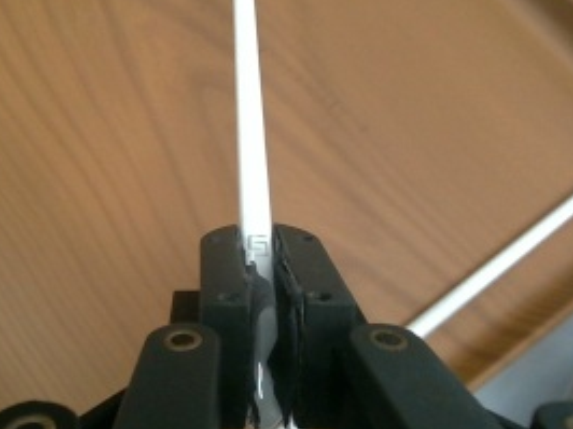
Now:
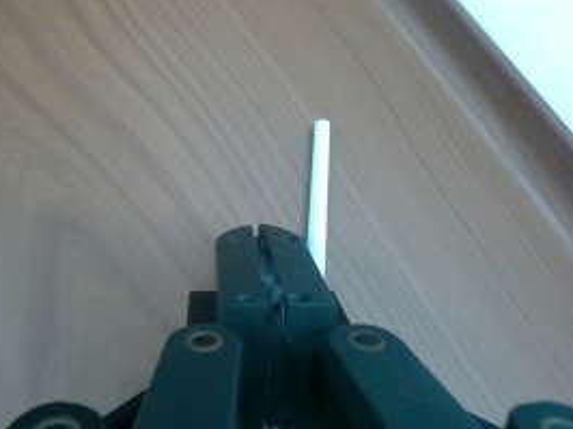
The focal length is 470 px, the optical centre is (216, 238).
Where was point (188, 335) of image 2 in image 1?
on the gripper
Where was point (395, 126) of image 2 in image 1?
out of view
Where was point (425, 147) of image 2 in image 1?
out of view
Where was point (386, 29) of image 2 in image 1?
out of view
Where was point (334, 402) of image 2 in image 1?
on the gripper
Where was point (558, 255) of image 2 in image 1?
out of view
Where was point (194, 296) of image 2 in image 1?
on the gripper
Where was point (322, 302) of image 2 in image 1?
on the gripper
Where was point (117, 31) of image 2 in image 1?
out of view
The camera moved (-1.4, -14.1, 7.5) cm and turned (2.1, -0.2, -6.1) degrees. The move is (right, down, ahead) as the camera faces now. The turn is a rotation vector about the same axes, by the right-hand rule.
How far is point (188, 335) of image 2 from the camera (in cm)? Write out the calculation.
In image 1: it moves with the camera, so can't triangulate
Depth ≈ 7.2 cm
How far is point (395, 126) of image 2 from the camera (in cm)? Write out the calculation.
In image 1: out of view, so can't triangulate
Depth ≈ 13.1 cm
